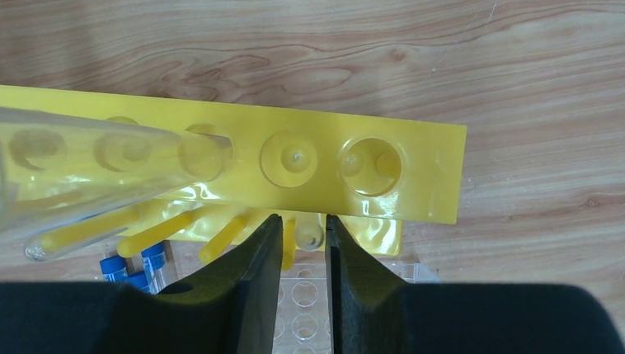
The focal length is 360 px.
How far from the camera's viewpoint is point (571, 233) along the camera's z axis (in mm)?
227

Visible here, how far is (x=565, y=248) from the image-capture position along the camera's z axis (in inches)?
8.98

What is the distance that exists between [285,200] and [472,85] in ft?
0.515

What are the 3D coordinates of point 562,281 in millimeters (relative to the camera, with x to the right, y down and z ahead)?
(166, 69, 229)

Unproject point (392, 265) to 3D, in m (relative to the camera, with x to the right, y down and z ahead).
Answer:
(0.052, 0.057, 0.228)

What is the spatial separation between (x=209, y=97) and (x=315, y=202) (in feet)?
0.407

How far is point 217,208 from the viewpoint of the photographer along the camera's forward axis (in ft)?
0.685

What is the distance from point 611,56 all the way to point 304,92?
0.197 metres

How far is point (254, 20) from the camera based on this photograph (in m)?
0.220

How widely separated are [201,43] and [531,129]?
0.709 ft

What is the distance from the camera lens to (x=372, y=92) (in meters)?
0.222

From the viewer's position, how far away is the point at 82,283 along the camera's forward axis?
0.113ft

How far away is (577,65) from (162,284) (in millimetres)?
300

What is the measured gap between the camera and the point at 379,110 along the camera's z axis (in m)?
0.223

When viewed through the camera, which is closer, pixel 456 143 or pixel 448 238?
pixel 456 143

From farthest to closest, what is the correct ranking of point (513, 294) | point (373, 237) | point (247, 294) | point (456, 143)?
point (373, 237) > point (456, 143) > point (247, 294) > point (513, 294)

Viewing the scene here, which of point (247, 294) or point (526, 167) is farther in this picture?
point (526, 167)

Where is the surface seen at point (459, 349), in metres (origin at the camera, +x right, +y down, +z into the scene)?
(0.013, 0.015, 0.030)

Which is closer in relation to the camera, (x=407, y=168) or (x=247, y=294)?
(x=247, y=294)

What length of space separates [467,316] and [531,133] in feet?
0.767

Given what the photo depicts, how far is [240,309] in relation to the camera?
6.7 cm

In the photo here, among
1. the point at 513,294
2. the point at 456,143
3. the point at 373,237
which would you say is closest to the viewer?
the point at 513,294

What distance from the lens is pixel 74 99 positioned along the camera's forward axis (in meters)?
0.133
